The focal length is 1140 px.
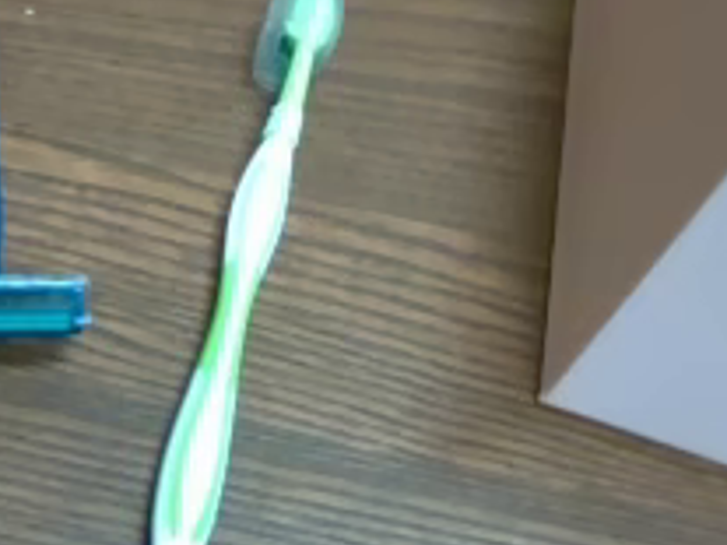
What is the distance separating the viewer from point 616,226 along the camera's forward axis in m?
0.270

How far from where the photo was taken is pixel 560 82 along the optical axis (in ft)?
1.198

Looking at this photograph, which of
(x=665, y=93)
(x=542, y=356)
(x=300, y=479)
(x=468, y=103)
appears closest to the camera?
(x=300, y=479)

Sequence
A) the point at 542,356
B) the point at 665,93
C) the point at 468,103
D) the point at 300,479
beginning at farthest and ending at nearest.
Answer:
the point at 468,103 > the point at 542,356 > the point at 665,93 > the point at 300,479

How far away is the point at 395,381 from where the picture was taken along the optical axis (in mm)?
270

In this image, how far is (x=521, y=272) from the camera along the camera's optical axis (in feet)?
1.009

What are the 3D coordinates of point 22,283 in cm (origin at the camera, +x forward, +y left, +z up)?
(23.0, 7.0, -0.2)

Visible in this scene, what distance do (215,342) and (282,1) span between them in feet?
0.371

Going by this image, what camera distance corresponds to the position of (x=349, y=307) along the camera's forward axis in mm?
280

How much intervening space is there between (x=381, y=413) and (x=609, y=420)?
0.058 metres

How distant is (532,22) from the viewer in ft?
1.253

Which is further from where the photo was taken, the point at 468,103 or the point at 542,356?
the point at 468,103

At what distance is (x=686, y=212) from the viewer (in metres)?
0.233

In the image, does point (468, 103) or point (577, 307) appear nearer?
point (577, 307)

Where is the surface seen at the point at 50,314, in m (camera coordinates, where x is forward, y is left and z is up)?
(0.233, 0.066, -0.009)

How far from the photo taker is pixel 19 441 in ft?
0.751

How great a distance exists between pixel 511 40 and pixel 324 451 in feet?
0.572

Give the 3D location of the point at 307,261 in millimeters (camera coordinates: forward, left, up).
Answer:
(285, 15, 2)

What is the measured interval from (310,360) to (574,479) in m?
0.067

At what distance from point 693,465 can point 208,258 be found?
0.417ft

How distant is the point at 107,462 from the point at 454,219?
0.123 metres

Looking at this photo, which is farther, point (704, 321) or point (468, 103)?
point (468, 103)

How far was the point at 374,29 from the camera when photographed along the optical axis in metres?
0.354
